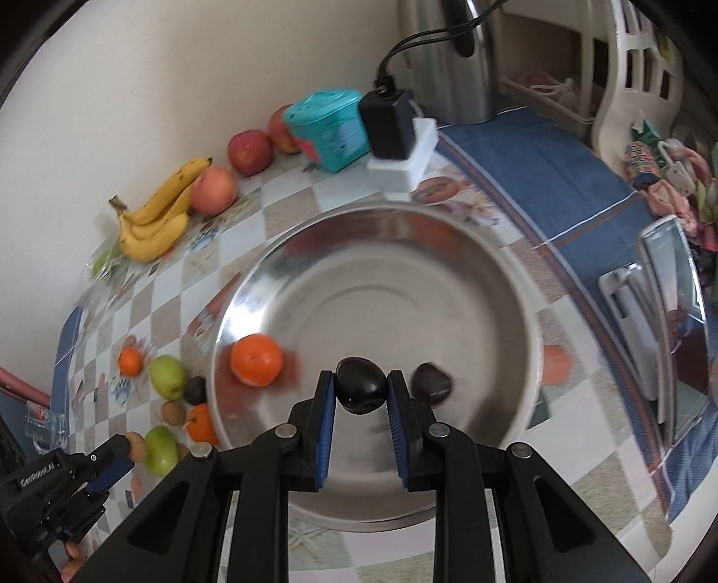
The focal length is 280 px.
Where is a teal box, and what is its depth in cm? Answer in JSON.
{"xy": [330, 129], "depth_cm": 25.1}
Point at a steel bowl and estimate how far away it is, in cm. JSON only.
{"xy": [449, 251], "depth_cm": 19.4}
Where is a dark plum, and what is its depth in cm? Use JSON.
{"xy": [361, 391], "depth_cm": 11.0}
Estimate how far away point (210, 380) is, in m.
0.19
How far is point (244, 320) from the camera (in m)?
0.22
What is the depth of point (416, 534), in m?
0.13
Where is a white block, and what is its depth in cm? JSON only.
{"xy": [390, 175], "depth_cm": 24.7}
